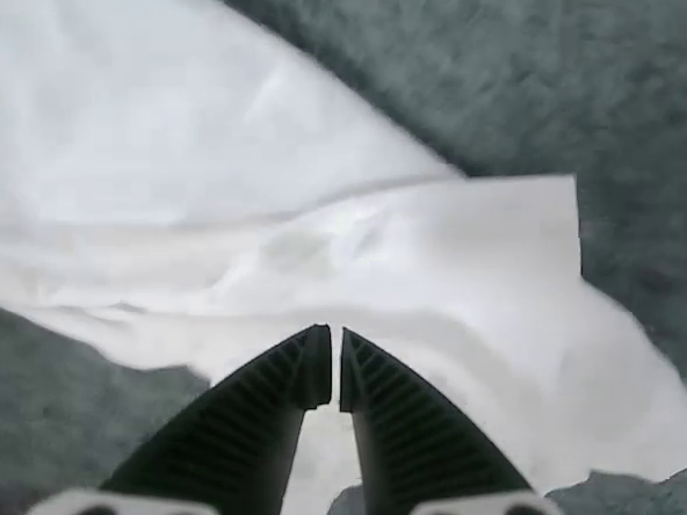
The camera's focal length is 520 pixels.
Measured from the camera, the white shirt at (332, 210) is 17.1 centimeters away.
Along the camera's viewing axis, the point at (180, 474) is 8.3 centimeters out.
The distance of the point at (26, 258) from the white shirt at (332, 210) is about 11.3 centimeters.
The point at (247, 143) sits 16.8 centimeters from the camera.
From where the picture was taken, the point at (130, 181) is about 17.7 centimeters away.
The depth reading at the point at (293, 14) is 15.1 centimeters.
